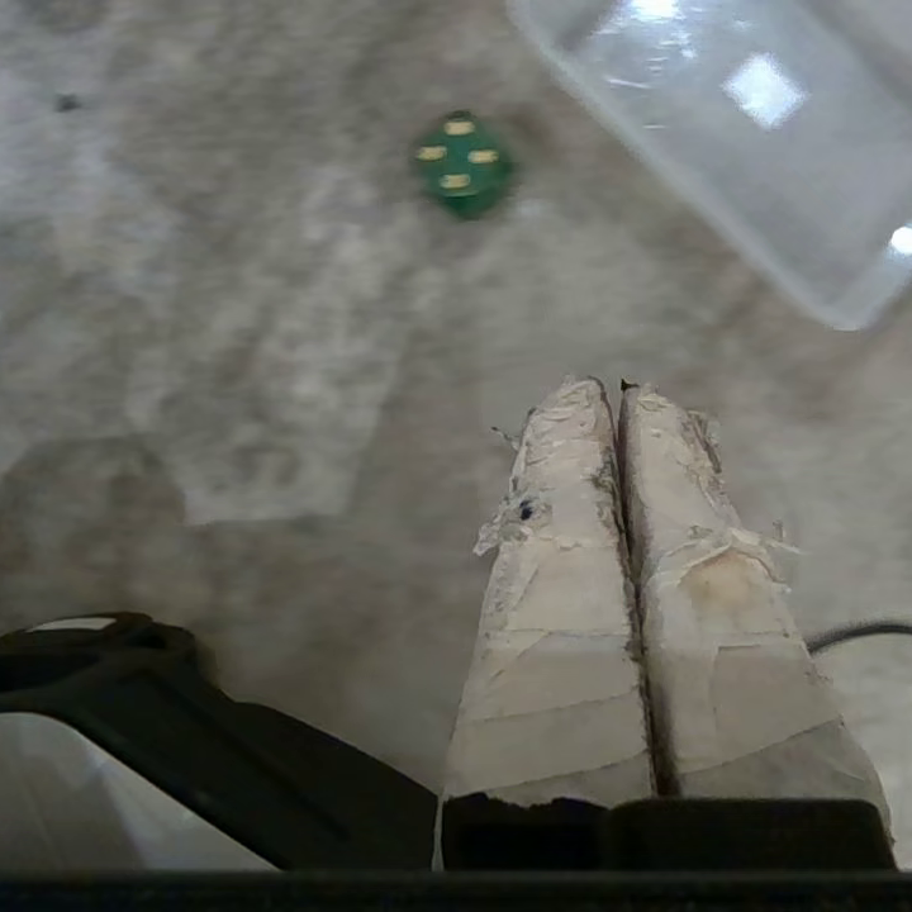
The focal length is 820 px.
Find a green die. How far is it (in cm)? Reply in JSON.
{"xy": [464, 162], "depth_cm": 47.9}
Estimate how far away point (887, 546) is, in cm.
54.1
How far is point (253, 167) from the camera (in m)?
0.539
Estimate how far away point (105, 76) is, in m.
0.539
